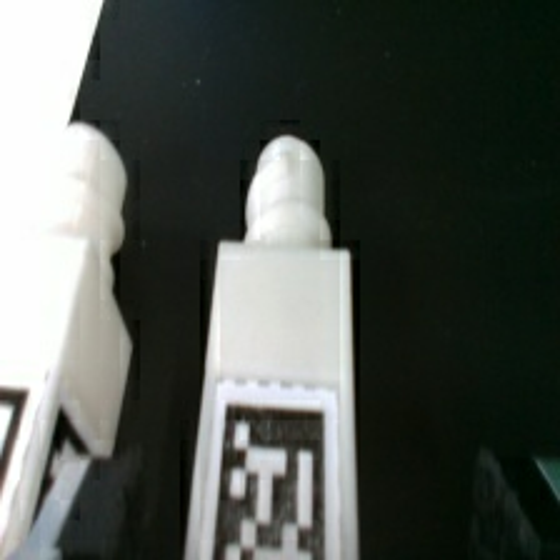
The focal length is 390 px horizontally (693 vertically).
1. how far away is point (228, 388) from the camera in this shot
Its depth is about 80 millimeters.
2. Compute the depth of point (111, 331) in camera coordinates.
About 102 millimeters from the camera.
3. I'm wondering how far point (343, 296) is from point (453, 513).
Just about 47 millimeters.
4. point (453, 513) further than 200 millimeters from cam
Write 1 for yes and 0 for no.
0
5. Estimate the distance between the camera and point (421, 36).
It's roughly 161 millimeters from the lens.
6. How far away does point (226, 378) sit from the point where this was shot?
Point (226, 378) sits about 81 millimeters away.
7. Depth to point (343, 296), please.
Around 88 millimeters.
